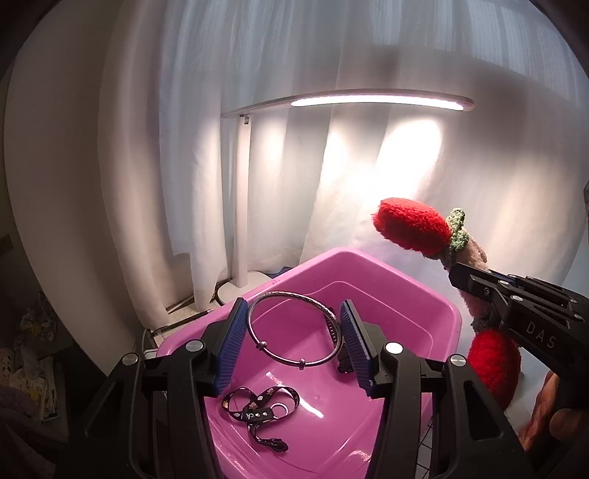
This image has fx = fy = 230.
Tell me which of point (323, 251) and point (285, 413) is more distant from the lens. Point (323, 251)
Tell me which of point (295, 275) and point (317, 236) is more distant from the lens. Point (317, 236)
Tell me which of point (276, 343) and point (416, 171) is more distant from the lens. Point (276, 343)
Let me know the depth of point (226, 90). About 29.8 cm
